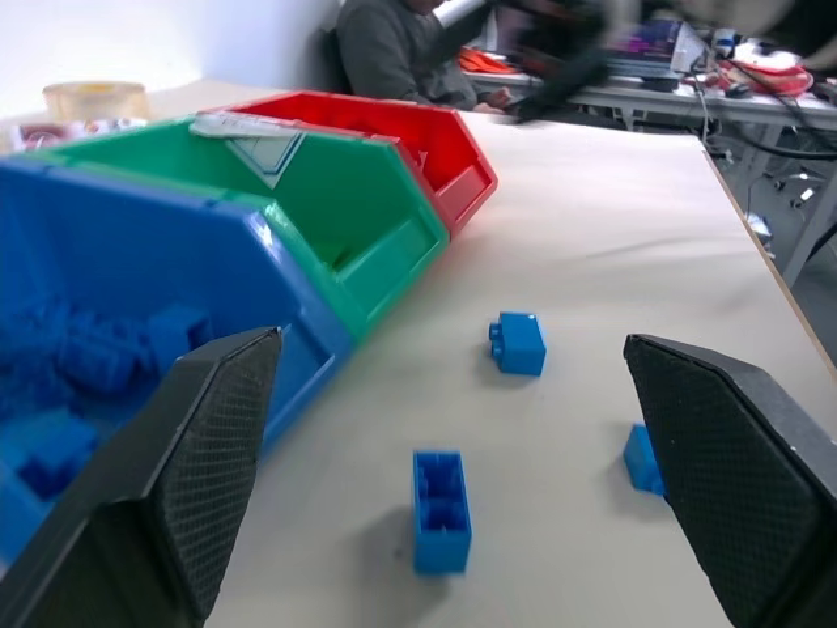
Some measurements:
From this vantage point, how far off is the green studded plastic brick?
24.3 cm.
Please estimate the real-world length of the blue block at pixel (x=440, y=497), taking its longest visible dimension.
3.6 cm.
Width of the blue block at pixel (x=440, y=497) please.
1.6 cm.
